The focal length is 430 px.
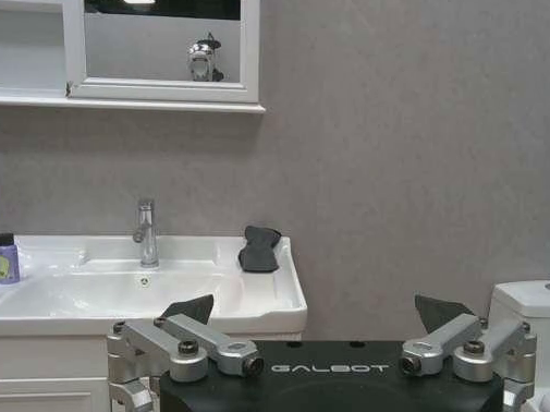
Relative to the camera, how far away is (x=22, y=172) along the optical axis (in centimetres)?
121.4

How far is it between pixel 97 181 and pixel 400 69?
920 mm

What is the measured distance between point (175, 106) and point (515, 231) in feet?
3.595

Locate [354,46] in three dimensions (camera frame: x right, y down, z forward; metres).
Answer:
(0.223, -0.447, 1.171)

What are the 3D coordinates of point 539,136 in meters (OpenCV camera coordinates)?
(0.804, -0.211, 1.240)

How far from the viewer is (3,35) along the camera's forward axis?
1142 millimetres

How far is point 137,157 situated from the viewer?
1.221 m

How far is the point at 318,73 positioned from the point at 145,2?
19.07 inches

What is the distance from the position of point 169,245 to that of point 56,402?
505mm

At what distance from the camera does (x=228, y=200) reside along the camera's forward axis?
1.262 metres

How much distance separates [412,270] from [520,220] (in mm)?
376

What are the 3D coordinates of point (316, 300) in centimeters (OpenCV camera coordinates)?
(13.2, 29.6, 133.1)

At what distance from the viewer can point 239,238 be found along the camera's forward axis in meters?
1.276

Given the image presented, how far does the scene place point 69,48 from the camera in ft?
3.457

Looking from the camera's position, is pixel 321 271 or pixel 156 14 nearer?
pixel 156 14

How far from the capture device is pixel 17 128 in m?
1.188

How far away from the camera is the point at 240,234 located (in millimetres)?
1286

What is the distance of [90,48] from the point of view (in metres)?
1.086

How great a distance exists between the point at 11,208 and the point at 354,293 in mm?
1044

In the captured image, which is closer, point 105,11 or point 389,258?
point 105,11
